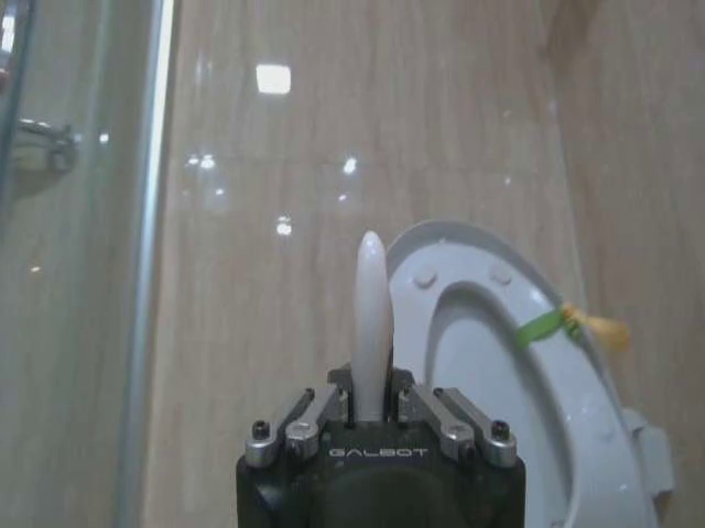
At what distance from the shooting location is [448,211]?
0.963m

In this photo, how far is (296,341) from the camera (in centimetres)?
83.1

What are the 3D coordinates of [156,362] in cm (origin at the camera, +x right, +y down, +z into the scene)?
(-42.9, 14.8, 78.1)

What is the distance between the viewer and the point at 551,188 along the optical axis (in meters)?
1.024

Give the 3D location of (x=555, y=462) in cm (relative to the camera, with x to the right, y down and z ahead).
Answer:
(28.6, 20.3, 50.6)

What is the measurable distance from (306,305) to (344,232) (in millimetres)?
168

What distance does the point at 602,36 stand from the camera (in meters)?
0.913

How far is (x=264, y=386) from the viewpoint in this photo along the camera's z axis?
31.51 inches

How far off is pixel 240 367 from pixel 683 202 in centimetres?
95.8

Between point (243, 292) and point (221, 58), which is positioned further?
point (221, 58)

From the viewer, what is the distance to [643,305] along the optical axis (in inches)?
31.48

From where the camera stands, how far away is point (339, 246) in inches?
35.24

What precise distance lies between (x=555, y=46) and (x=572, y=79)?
125mm

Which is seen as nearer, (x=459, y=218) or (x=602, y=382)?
(x=602, y=382)

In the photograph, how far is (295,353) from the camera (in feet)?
2.706

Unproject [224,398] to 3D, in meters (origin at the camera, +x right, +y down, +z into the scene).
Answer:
(-0.284, 0.208, 0.784)

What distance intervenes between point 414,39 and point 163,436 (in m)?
1.019

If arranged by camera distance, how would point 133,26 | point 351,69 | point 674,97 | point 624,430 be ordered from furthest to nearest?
point 351,69 → point 133,26 → point 674,97 → point 624,430

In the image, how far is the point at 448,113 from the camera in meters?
1.024

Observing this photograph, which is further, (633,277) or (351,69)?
(351,69)

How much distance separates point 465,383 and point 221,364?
1.713 feet

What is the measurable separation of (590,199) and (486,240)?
489 millimetres

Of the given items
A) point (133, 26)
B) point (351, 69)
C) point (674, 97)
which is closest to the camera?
point (674, 97)
